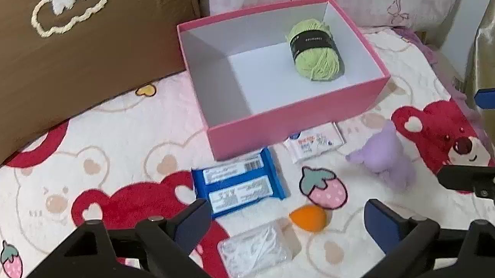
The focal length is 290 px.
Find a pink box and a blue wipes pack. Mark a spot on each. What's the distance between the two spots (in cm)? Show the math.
Pink box: at (253, 97), depth ~ 49.5 cm
Blue wipes pack: at (236, 184), depth ~ 41.1 cm
Difference in the image plane ~ 13.9 cm
Depth difference = 49.5 - 41.1 = 8.4 cm
Total distance = sqrt(difference in the image plane**2 + depth difference**2) = sqrt(13.9**2 + 8.4**2) = 16.2 cm
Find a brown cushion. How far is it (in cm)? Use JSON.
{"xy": [52, 52], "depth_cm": 32.4}
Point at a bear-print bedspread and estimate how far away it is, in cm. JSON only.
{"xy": [118, 163], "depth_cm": 41.3}
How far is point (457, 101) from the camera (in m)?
0.542
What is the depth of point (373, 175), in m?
0.455
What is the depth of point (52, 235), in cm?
33.6
